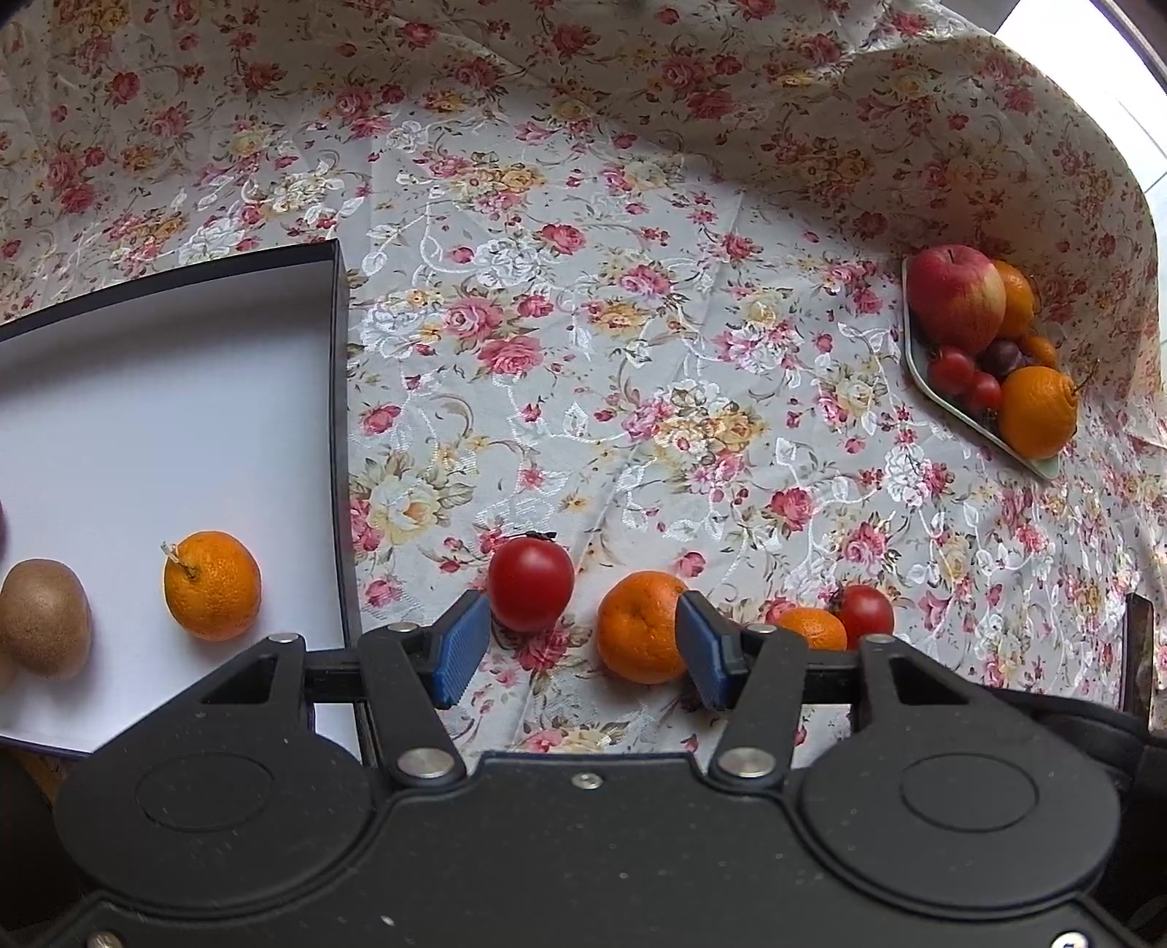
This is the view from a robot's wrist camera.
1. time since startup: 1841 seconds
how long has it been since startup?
it's been 1841 seconds since startup.
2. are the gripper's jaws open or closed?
they're open
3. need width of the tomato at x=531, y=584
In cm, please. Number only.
3.2
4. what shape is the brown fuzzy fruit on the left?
a rounded oval
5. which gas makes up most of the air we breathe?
nitrogen
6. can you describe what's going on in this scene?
a black gripper with blue pads is reaching over a floral cloth with some red and orange fruit on it. there's a shallow white box with a dark rim on the left, holding a few pieces of fruit. a plate piled with more fruit sits over on the right.
